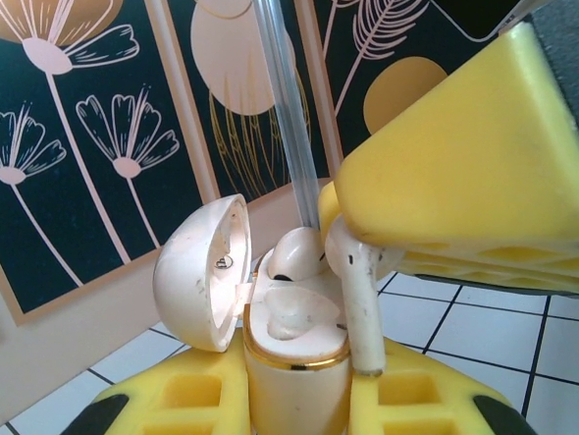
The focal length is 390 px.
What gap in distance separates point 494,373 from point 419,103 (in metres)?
0.39

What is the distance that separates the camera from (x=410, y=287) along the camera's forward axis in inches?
21.82

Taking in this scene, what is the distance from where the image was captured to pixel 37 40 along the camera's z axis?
483 millimetres

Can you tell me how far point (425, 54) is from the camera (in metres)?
0.66

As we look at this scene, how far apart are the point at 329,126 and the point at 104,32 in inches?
17.59

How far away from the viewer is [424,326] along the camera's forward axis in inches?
18.24

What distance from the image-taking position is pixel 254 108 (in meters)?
0.79

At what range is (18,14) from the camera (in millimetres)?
466

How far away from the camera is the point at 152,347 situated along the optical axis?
553 mm

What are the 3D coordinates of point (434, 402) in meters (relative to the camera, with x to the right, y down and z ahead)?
(0.024, 0.031, 0.065)

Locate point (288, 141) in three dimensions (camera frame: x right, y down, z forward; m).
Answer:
(-0.003, -0.167, 0.856)

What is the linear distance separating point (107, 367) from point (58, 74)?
39.7cm

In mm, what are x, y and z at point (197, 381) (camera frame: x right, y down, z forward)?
(-16, 29, 69)

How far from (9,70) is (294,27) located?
0.52 m

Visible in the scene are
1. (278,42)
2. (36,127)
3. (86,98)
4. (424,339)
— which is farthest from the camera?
(278,42)

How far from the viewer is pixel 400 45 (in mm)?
674

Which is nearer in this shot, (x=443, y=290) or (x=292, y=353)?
(x=292, y=353)

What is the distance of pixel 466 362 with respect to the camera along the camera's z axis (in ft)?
1.28

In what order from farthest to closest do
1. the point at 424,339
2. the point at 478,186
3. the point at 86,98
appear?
the point at 86,98, the point at 424,339, the point at 478,186

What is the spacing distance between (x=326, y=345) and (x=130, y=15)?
0.65 metres

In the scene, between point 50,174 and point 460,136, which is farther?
point 50,174

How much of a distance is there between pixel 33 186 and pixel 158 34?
1.004ft

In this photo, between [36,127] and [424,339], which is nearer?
[424,339]
